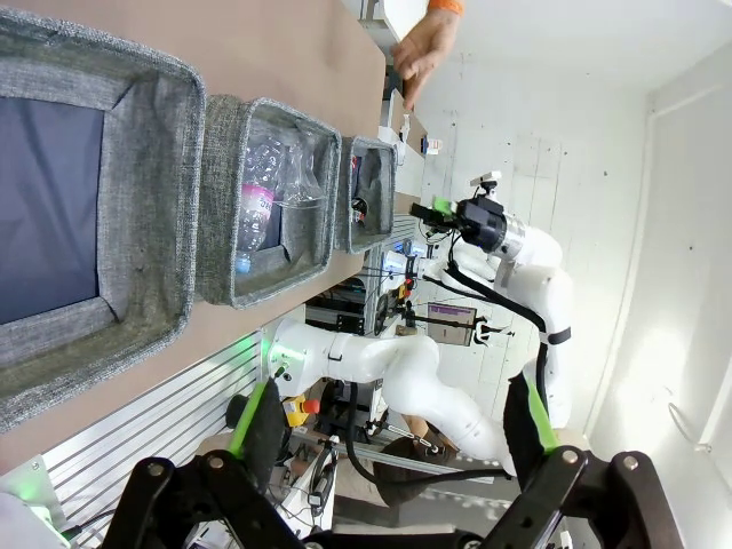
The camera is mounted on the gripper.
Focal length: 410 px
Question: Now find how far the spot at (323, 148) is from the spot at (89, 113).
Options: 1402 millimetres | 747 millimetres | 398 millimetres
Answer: 398 millimetres

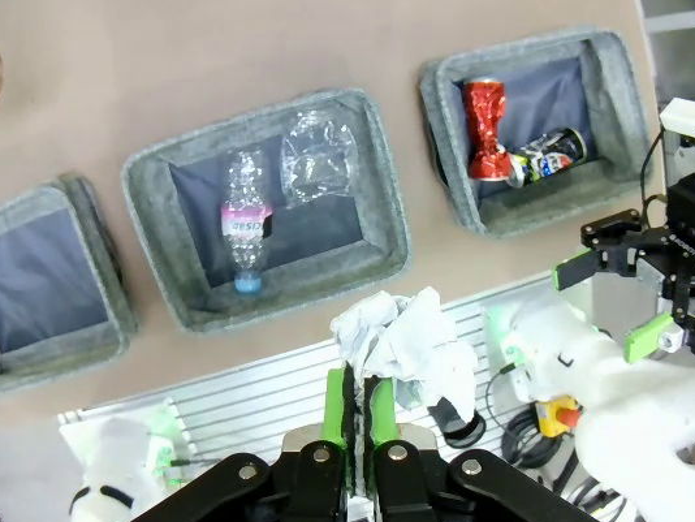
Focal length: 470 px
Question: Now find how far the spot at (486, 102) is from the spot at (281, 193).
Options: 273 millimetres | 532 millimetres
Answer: 273 millimetres

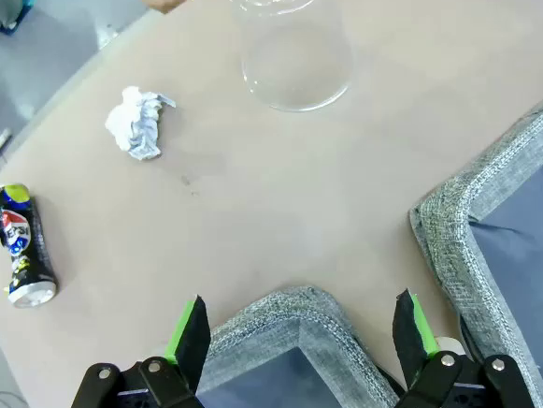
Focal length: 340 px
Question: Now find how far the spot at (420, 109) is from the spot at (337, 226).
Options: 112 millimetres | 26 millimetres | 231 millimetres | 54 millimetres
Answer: 112 millimetres

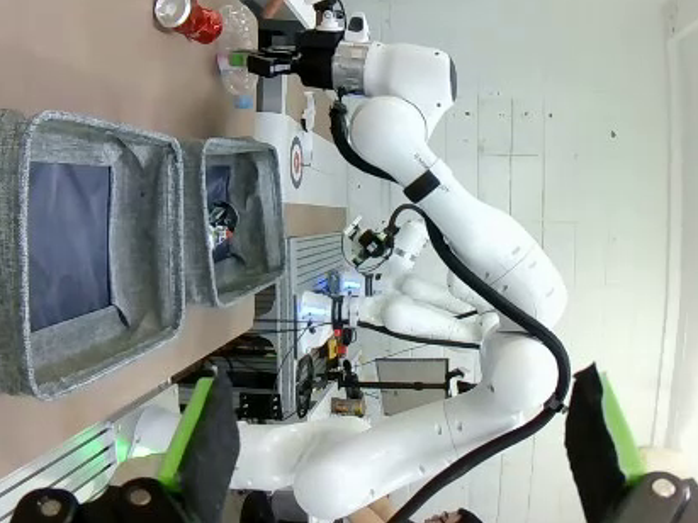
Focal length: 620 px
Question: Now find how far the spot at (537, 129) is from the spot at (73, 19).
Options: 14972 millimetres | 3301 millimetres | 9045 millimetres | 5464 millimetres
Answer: 3301 millimetres

